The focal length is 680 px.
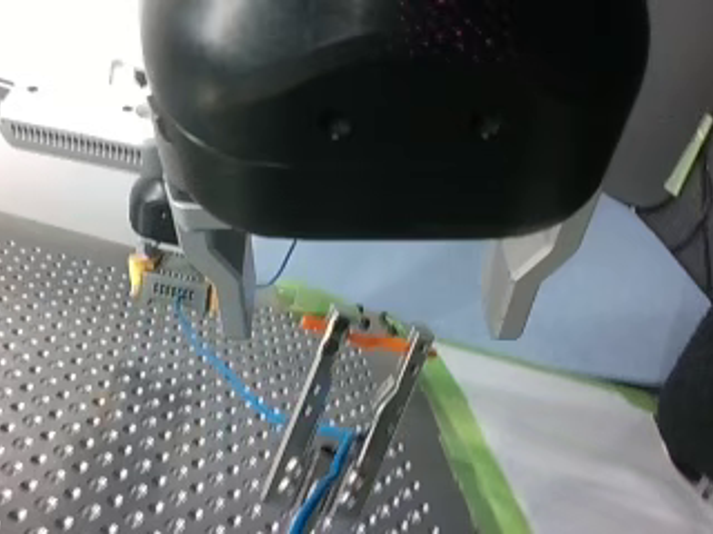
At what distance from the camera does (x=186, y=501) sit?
0.337 metres

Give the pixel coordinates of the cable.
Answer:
[230, 372]

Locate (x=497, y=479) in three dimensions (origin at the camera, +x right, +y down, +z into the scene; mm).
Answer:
(99, 149, 476)

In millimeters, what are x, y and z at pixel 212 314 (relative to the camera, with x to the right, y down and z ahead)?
(-119, 40, 555)

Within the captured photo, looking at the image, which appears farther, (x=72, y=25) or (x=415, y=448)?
(x=72, y=25)

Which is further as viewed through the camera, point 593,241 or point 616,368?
point 593,241

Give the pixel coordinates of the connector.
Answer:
(177, 292)

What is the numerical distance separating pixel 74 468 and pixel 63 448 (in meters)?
0.014

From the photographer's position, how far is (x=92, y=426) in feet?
1.203

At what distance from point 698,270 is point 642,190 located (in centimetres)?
17.4

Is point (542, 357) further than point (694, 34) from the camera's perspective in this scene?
No

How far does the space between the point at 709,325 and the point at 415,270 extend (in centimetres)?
32.3

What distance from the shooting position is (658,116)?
111.1 cm

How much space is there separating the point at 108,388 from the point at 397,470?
0.191 m

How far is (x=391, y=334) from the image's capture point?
0.661m

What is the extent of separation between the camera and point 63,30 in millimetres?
995

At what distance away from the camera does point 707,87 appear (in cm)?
109.8

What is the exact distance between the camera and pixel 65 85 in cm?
32.5

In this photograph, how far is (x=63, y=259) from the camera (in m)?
0.551

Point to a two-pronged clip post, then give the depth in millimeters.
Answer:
(391,410), 194 millimeters
